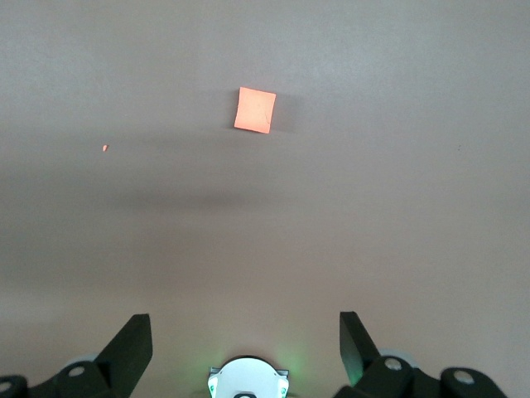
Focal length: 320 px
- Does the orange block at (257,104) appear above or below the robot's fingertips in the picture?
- above
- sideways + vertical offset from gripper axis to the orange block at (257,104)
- 0.2 centimetres left, then 17.8 centimetres up
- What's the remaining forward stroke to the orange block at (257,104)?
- approx. 40.4 centimetres
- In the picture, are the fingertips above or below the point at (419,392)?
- above
